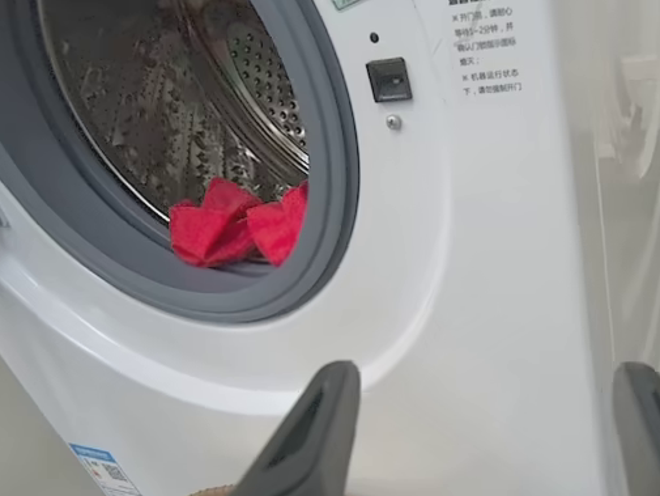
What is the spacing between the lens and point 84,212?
0.60 metres

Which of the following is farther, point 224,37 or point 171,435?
point 224,37

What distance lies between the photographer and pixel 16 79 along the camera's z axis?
22.58 inches

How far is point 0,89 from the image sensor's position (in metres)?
0.56

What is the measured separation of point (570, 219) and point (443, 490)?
264 mm

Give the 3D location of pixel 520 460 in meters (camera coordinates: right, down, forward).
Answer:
(0.131, 0.148, 0.422)

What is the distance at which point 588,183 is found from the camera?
1.101ft

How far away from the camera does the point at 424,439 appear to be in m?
0.46

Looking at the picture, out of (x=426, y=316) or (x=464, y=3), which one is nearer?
(x=464, y=3)

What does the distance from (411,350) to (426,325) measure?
27 mm

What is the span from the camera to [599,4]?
345 mm

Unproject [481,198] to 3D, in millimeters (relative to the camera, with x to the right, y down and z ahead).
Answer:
(80, -27, 340)

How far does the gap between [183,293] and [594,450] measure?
0.34 meters

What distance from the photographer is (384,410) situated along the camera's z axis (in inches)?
18.29

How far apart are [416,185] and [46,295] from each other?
401 mm

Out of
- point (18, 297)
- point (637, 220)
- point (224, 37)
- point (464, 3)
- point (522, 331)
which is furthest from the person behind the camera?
point (224, 37)

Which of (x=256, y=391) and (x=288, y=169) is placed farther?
(x=288, y=169)

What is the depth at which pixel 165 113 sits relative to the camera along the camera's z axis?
0.82 metres

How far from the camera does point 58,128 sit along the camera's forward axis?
2.004ft

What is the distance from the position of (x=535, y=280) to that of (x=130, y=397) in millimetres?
433

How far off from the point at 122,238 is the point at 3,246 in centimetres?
11.3

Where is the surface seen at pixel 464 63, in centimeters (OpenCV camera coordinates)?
(6.4, -8.7, 31.1)

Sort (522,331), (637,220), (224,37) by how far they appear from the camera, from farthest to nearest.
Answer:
1. (224,37)
2. (637,220)
3. (522,331)
